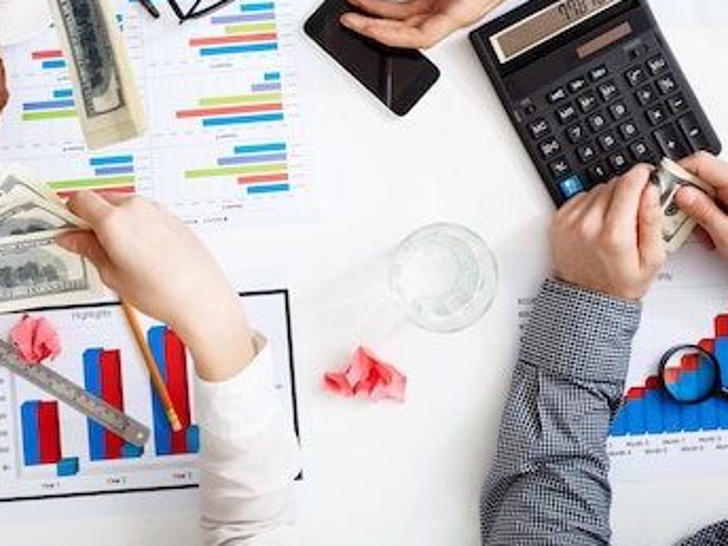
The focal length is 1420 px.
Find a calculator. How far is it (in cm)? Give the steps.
Position in the image: (591, 81)
Endpoints: (528, 3), (657, 161)
Apparent size = √((657 − 528)² + (161 − 3)²) = 204 px
Actual size ≈ 17.8 cm
Depth = focal length × actual size / apparent size = 1420 × 17.8 / 204 = 123.9 cm
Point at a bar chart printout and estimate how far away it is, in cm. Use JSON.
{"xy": [115, 375], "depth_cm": 123.6}
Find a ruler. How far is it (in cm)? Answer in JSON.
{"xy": [56, 386], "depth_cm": 122.7}
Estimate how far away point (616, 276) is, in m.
1.187
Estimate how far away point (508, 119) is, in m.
1.241
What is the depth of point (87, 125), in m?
1.192
